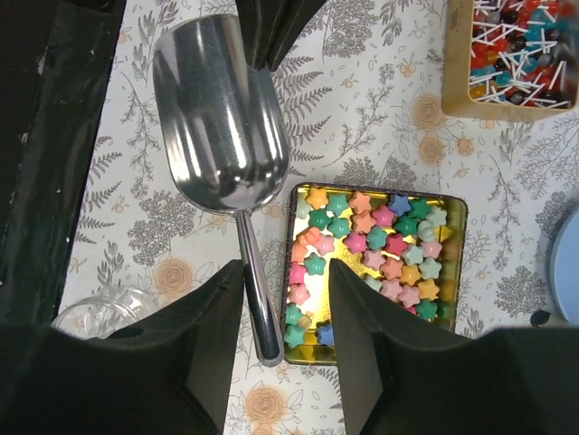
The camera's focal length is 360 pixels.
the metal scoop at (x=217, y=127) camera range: 0.157 m
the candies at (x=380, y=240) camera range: 0.367 m
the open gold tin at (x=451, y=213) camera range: 0.363 m
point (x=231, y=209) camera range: 0.161 m
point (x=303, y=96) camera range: 0.375 m
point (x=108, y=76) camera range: 0.361 m
